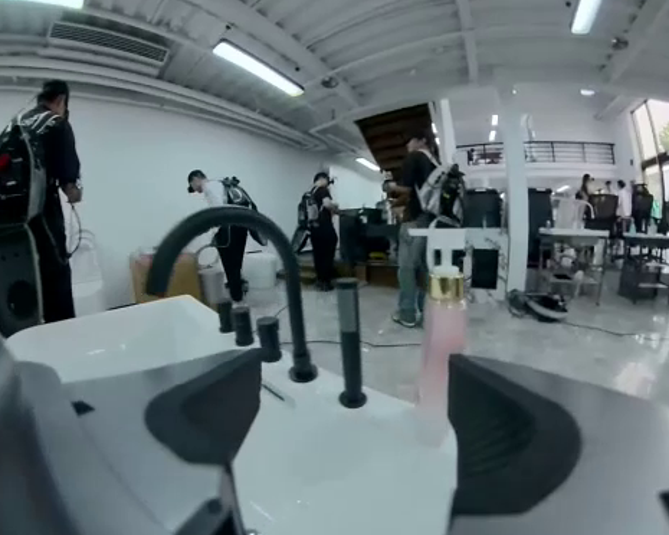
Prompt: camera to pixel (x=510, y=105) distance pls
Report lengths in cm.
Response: Maybe 171.5cm.

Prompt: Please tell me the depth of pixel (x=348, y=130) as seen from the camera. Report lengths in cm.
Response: The camera is 348.4cm from pixel (x=348, y=130).

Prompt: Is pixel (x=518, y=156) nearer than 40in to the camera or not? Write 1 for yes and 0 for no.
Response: 0

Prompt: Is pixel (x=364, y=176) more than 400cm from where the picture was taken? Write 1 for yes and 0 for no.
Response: 1

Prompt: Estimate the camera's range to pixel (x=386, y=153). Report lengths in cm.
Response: It's about 380.1cm away.

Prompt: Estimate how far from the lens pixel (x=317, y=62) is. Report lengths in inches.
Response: Depth: 74.6in.

